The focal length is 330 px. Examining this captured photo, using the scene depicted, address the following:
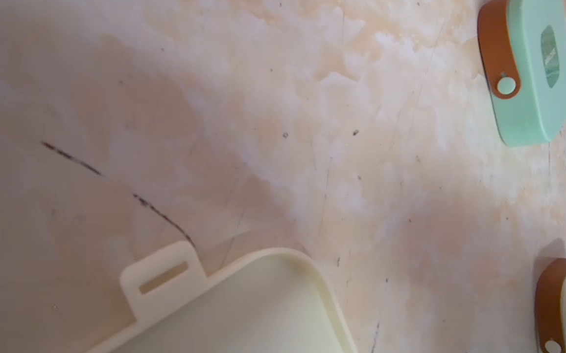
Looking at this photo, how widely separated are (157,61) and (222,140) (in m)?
0.028

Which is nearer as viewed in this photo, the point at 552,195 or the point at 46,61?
the point at 46,61

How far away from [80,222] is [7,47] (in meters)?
0.041

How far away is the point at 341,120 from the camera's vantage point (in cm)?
14.7

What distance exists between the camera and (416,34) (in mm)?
189

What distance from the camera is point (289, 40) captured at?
13.3 cm

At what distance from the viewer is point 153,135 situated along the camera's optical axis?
9.9cm

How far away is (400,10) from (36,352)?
0.200m

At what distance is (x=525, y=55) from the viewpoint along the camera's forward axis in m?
0.220

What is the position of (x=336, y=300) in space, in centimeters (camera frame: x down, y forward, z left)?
(4.9, 13.3, -2.2)

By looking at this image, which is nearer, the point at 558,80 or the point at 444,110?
the point at 444,110

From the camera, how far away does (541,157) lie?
307 millimetres

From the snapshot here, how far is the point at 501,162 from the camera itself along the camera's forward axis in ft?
0.817

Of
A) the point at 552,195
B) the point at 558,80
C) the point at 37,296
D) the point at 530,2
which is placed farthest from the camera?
the point at 552,195

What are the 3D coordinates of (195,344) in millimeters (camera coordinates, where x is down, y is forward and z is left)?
(49, 100, 27)

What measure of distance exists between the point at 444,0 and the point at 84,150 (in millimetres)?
216

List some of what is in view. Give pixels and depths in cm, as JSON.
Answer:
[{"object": "table", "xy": [125, 69], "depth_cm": 9.7}]

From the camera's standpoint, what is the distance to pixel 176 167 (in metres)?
0.102
